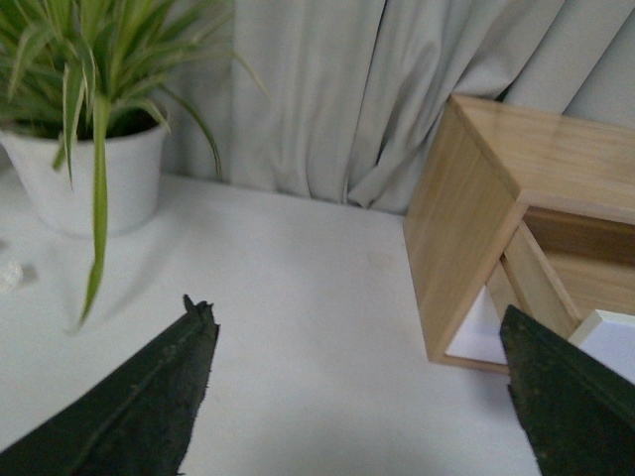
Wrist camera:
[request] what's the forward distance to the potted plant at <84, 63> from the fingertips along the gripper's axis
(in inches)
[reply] 8.6
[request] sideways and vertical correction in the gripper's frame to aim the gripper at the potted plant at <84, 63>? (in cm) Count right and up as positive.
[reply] (-17.1, 3.9)
